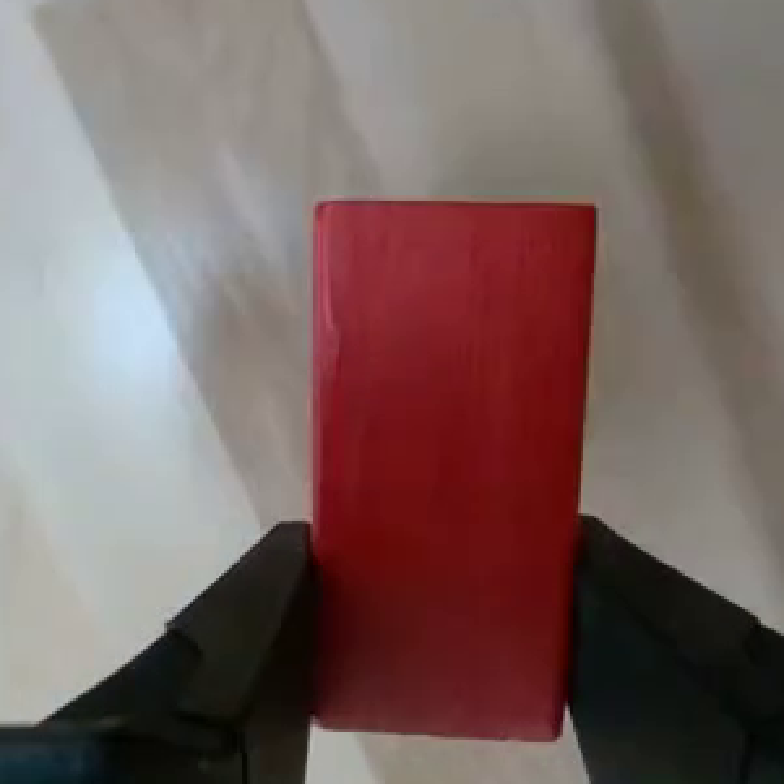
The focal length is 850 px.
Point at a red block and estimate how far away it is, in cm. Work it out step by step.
Position in the image: (451, 280)
Edges: (440, 734), (456, 205)
Size in the image = √((456 - 440)² + (734 - 205)²) = 529 px
Actual size ≈ 6.0 cm
Depth = focal length · actual size / size in the image = 850 · 6.0 / 529 = 9.6 cm
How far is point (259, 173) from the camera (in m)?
0.148
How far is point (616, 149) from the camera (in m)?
0.143
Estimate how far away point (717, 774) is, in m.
0.065
